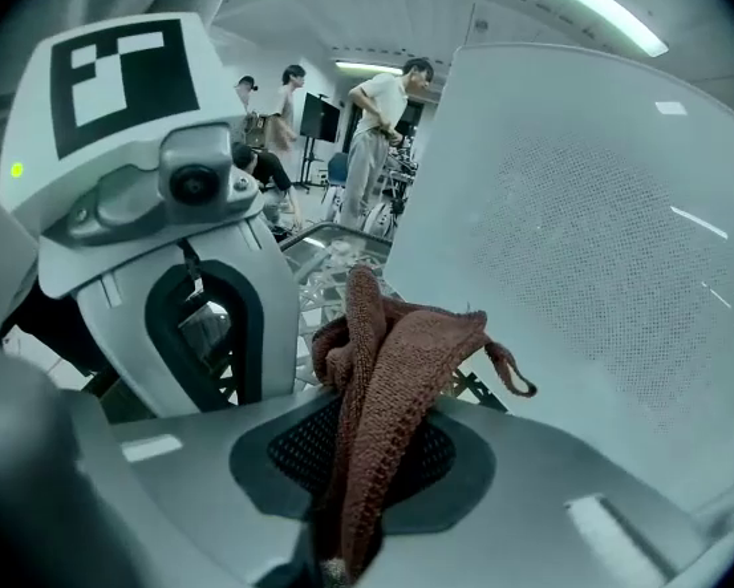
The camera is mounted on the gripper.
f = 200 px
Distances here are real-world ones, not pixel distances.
Euclidean distance pixel (462, 238) to pixel (530, 246) - 49mm.
farther object (pixel (462, 238) | pixel (530, 246)) - Pixel (462, 238).
pixel (315, 157) camera range - 3379mm.
pixel (315, 157) → pixel (498, 337) length - 4374mm.
distant one of pixel (498, 337), pixel (347, 231) - Pixel (347, 231).
